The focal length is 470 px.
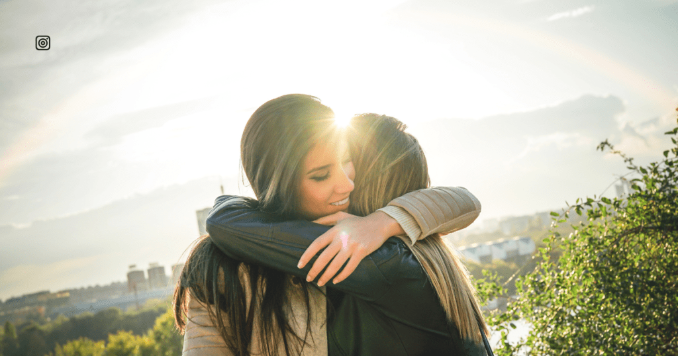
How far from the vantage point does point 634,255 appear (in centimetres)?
268

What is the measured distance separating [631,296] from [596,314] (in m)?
0.21

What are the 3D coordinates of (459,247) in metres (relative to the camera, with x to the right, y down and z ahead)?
(0.47, 0.28, 1.83)

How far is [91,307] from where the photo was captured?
29219mm

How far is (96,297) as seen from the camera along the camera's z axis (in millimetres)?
33781

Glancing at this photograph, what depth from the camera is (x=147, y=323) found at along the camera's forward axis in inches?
934

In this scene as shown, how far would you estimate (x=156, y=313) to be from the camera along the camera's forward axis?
2444 cm

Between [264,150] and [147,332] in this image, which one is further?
[147,332]

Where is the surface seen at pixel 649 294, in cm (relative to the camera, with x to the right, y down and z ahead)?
(163, 61, 244)

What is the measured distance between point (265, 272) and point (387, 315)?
1.23ft

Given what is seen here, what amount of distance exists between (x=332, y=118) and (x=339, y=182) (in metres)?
0.22

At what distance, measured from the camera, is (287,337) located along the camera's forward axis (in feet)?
4.38

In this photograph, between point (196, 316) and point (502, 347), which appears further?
point (502, 347)

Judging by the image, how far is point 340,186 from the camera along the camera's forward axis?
1492 mm

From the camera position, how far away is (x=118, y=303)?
104ft

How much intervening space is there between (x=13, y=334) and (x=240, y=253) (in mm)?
27082

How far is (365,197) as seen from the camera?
158 cm

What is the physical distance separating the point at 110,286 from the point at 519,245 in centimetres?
3157

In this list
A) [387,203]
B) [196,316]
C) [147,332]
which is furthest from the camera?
[147,332]

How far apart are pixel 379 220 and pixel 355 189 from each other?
12.8 inches

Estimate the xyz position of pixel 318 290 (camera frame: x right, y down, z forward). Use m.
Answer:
(-0.06, 0.33, 1.37)

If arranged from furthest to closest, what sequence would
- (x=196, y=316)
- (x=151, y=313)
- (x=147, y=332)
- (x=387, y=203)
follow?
(x=151, y=313) → (x=147, y=332) → (x=387, y=203) → (x=196, y=316)

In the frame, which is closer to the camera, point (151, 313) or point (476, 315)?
point (476, 315)
